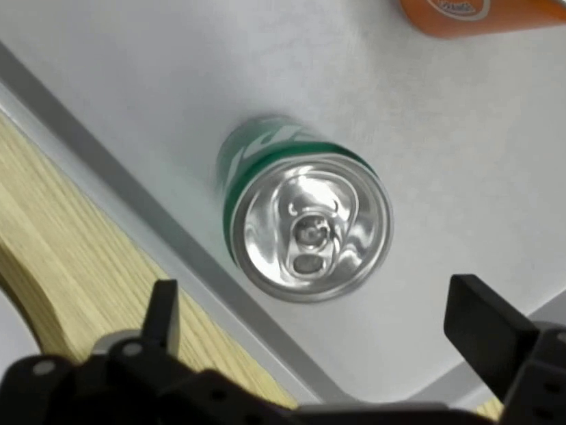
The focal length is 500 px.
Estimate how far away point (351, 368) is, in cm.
30.4
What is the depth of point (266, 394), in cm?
31.2
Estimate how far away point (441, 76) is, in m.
0.249
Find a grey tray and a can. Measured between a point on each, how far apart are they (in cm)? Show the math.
Grey tray: at (495, 122), depth ≈ 25.6 cm
Can: at (307, 204), depth ≈ 17.1 cm
Gap in the image plane ≈ 12.2 cm
Depth gap = 25.6 − 17.1 = 8.5 cm
Distance = √(gap in the image plane² + depth gap²) = √(12.2² + 8.5²) = 14.9 cm
